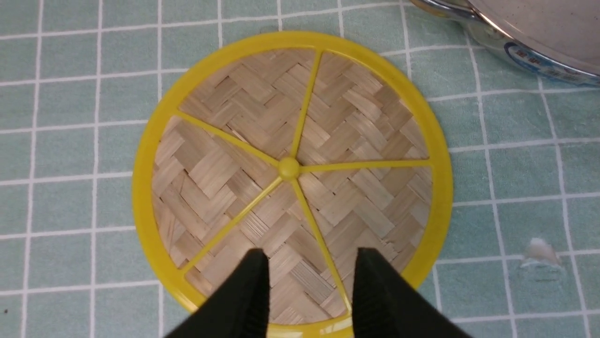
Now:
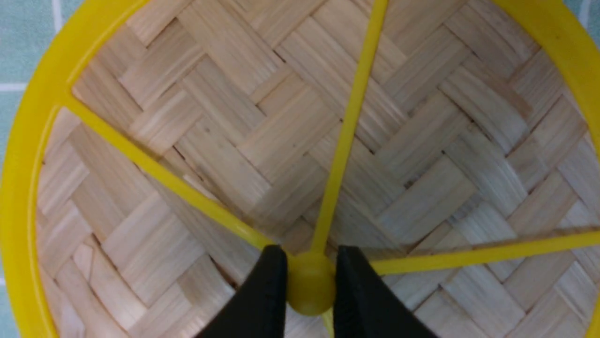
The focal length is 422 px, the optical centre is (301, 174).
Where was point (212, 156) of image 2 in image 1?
[243, 127]
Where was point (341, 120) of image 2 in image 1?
[300, 109]
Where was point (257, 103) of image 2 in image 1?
[264, 104]
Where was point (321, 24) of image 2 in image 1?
[291, 75]
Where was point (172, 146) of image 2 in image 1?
[225, 124]
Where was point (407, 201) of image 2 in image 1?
[331, 141]
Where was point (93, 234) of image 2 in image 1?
[184, 169]
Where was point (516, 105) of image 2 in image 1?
[376, 103]
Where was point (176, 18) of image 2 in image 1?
[228, 76]
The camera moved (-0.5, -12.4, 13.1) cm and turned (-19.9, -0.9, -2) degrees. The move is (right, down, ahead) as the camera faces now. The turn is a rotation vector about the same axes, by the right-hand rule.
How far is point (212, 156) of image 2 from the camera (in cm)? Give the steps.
In image 1: (243, 127)
Lens distortion: small
With the camera's turn undone = (243, 127) rotated by (19.9, 0.9, 2) degrees = (248, -36)
Shift in y = -36 − 156 = -192 px
Pixels from centre = -36 − 174 = -210 px
Depth = (focal length × move down − pixels from centre × move ahead) ÷ shift = (422 × (-12.4) − (-210) × 13.1) ÷ (-192) = (-5232.8 − (-2751)) ÷ (-192) = -2481.8 ÷ (-192) = 12.9 cm
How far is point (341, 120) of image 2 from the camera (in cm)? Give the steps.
In image 1: (300, 109)
Lens distortion: small
With the camera's turn undone = (300, 109) rotated by (19.9, 0.9, 2) degrees = (312, -56)
Shift in y = -56 − 120 = -176 px
Pixels from centre = -56 − 174 = -230 px
Depth = (focal length × move down − pixels from centre × move ahead) ÷ shift = (422 × (-12.4) − (-230) × 13.1) ÷ (-176) = (-5232.8 − (-3013)) ÷ (-176) = -2219.8 ÷ (-176) = 12.6 cm
